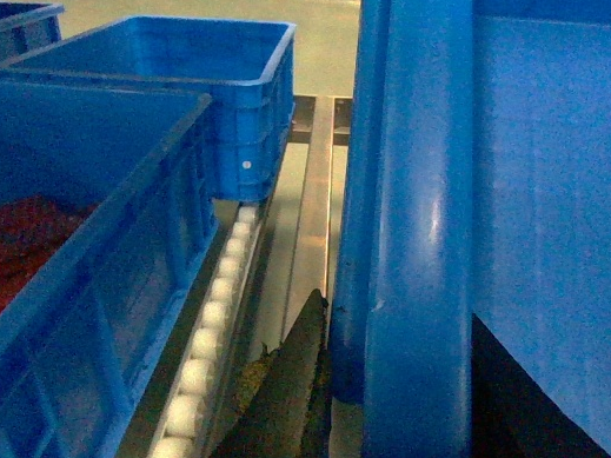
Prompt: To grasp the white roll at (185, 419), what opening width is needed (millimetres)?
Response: Approx. 27 mm.

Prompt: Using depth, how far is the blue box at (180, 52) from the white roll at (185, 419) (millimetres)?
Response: Approx. 783 mm.

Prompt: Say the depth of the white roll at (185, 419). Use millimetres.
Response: Approx. 378 mm.

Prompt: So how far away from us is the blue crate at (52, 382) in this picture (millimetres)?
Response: Approx. 261 mm.

